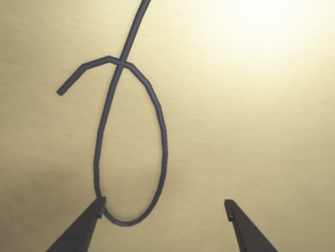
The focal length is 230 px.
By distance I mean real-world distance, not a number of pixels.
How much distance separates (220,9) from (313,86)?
4.13 inches

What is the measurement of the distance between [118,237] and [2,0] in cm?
27.5

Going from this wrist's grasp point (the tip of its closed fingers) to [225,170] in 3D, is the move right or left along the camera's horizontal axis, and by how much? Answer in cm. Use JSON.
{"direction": "right", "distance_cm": 6.3}

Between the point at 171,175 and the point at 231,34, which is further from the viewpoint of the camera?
the point at 171,175

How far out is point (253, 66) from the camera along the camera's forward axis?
18.8cm

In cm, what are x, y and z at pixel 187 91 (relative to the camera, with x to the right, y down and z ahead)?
(1.8, -3.0, 19.9)

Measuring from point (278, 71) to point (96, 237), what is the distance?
0.287 m

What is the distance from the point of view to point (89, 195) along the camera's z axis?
259 millimetres

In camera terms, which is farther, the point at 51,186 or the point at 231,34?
the point at 51,186

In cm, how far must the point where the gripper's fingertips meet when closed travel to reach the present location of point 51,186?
16.4

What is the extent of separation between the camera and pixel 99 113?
0.210m

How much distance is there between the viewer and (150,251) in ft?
1.005

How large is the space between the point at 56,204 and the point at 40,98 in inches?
5.30

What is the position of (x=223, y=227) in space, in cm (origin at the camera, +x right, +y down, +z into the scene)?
(7.1, 12.6, 28.1)

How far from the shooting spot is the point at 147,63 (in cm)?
18.9

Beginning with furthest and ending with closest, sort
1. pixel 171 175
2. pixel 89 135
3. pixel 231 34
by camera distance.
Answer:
pixel 171 175 > pixel 89 135 > pixel 231 34

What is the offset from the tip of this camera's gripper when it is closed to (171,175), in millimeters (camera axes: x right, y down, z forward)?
(5, 3, 90)

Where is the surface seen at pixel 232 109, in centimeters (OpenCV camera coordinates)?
(6.0, -1.5, 20.7)

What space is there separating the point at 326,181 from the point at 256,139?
9.9 centimetres

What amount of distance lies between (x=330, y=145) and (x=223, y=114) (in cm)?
11.4

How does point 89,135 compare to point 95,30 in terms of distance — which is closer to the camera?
point 95,30

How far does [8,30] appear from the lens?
17.8cm

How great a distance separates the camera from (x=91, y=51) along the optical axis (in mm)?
185

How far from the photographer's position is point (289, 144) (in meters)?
0.224

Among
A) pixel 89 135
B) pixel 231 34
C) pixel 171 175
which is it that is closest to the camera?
pixel 231 34

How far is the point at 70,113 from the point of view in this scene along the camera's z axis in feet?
0.693
